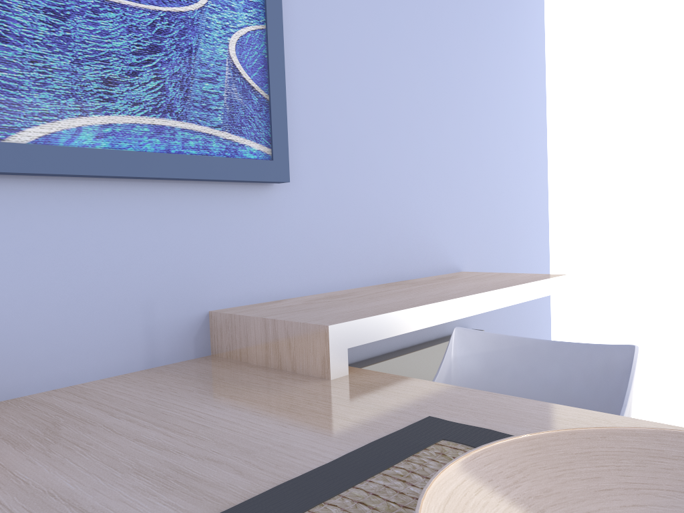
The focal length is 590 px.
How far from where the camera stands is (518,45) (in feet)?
9.62

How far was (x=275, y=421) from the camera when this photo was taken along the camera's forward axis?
1.05 metres

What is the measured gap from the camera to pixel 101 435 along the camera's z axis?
1015 millimetres

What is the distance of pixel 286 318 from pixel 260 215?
0.43 meters

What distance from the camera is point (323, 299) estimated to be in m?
1.78

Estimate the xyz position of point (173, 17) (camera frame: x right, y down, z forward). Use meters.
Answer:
(-0.42, -0.59, 1.46)

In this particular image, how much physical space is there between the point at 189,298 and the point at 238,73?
2.05 feet

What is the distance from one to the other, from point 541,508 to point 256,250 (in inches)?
49.4

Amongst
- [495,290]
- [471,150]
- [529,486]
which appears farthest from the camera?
[471,150]

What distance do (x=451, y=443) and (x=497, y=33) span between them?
237 centimetres

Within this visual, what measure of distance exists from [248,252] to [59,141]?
610 millimetres

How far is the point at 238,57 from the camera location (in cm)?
161

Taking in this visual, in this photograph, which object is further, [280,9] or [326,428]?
[280,9]

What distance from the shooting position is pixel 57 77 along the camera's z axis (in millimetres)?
1262

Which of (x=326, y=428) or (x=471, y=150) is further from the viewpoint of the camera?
(x=471, y=150)

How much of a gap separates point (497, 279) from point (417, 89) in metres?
0.80

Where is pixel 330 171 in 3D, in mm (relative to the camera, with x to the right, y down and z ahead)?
(-39, -283, 1967)

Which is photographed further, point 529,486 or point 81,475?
point 81,475

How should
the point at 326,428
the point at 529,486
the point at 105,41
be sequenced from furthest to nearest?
the point at 105,41
the point at 326,428
the point at 529,486

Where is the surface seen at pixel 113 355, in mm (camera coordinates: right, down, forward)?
(-551, 239, 1430)

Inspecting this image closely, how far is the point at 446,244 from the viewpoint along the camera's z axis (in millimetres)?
2477

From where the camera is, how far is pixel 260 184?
1.75 metres

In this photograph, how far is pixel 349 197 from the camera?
6.68 feet
